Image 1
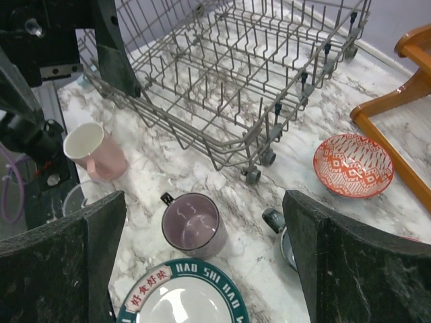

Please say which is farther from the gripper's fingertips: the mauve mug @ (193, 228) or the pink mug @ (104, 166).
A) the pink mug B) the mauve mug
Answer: A)
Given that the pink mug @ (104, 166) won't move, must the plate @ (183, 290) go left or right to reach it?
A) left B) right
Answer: A)
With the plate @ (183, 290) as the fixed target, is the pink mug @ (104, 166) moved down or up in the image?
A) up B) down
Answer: B)
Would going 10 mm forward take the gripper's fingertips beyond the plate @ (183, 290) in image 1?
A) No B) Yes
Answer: A)
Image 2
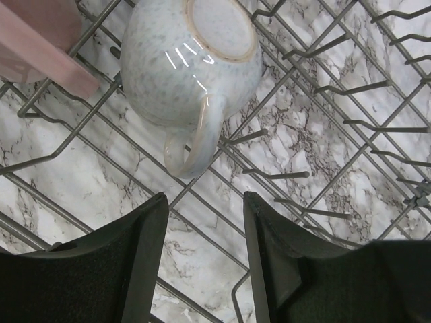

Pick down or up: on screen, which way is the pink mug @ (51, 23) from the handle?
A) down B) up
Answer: B)
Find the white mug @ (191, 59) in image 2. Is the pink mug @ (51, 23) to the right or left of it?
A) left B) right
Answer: A)
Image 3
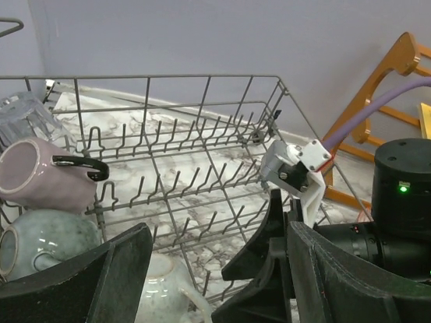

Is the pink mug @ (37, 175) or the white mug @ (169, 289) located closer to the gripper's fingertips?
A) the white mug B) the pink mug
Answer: A)
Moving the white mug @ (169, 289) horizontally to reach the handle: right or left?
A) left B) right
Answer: A)
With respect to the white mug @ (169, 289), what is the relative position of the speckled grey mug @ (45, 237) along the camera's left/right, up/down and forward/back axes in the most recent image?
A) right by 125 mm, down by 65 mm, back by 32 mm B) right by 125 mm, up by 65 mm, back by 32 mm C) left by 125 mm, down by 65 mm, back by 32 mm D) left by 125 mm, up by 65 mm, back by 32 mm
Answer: D)
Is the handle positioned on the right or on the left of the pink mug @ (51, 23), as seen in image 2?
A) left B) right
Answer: B)
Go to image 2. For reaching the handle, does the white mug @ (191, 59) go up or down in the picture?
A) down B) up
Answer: A)
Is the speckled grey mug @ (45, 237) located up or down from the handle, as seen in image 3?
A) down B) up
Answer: A)
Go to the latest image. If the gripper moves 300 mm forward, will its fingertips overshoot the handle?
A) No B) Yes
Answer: B)
